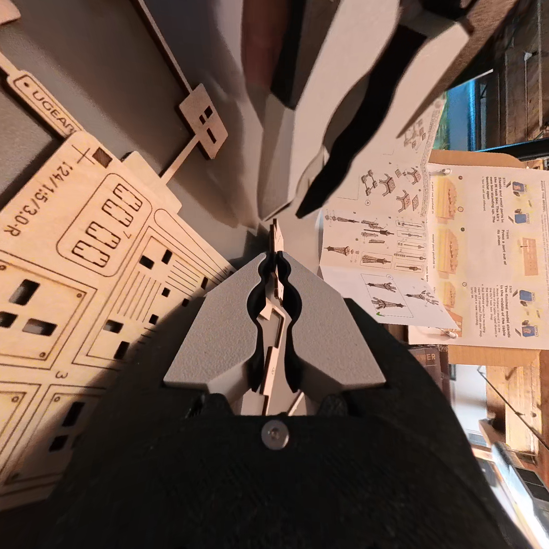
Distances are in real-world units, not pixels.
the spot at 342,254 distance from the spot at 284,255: 21 cm
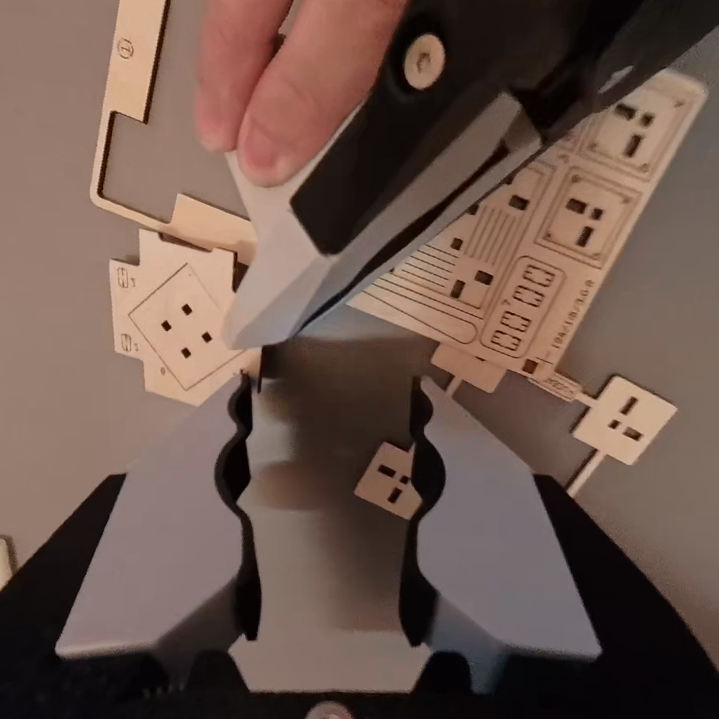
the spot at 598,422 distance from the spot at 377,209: 12 cm
